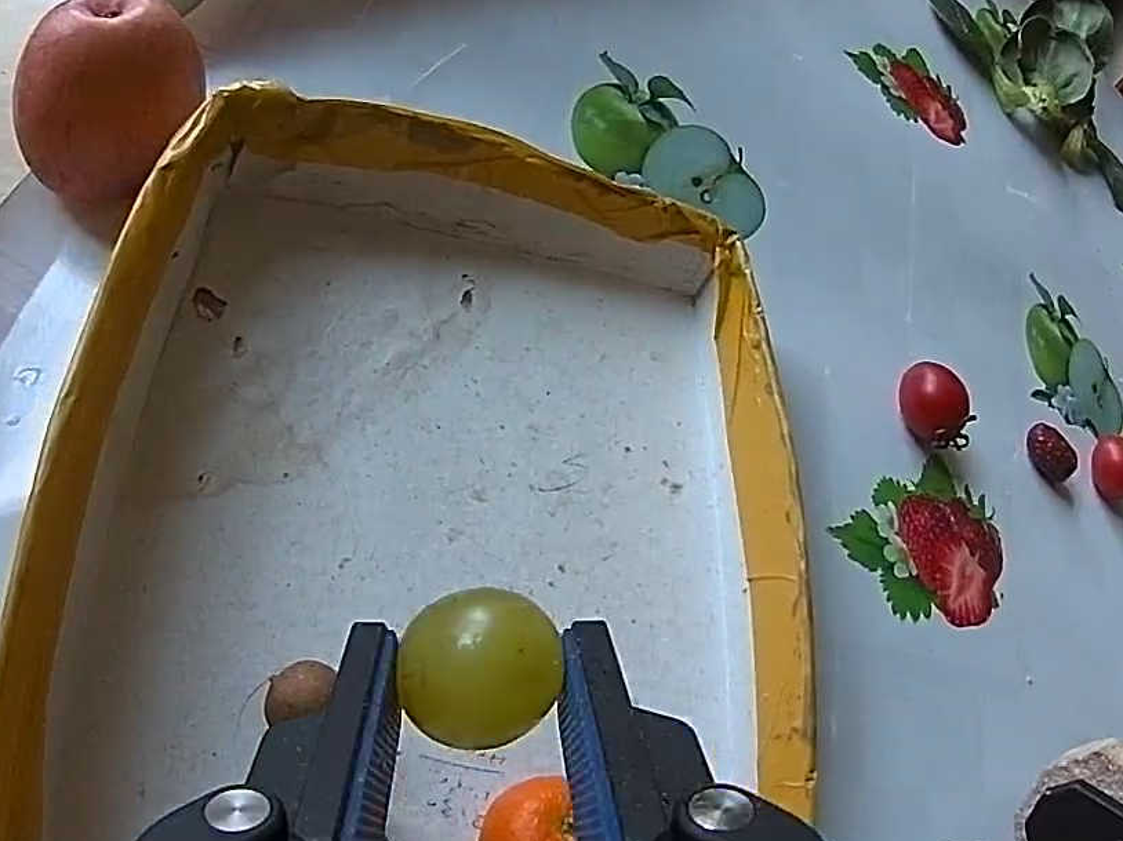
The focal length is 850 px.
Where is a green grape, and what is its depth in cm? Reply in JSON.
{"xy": [483, 654], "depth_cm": 10.7}
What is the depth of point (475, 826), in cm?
19.9
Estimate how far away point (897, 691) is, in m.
0.254
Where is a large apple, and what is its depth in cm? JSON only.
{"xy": [106, 80], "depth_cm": 22.7}
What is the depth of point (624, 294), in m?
0.298
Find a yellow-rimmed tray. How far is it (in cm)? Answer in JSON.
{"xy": [382, 361], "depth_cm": 25.9}
